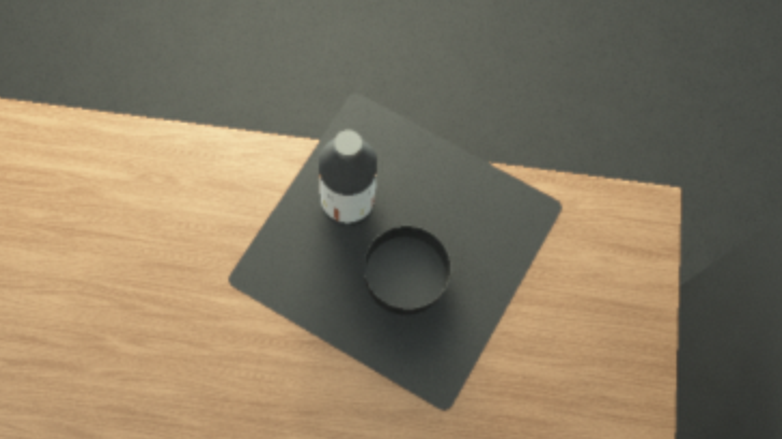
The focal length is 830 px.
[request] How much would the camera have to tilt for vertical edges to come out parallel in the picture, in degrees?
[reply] Approx. 70°.
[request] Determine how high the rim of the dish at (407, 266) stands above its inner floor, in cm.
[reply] Approx. 3.6 cm.
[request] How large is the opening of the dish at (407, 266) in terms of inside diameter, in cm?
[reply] Approx. 10.5 cm.
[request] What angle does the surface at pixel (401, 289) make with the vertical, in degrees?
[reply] Approx. 90°.
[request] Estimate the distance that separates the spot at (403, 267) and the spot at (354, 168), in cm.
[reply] Approx. 17.0 cm.
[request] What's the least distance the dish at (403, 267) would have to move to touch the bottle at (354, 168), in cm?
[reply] Approx. 3.8 cm.
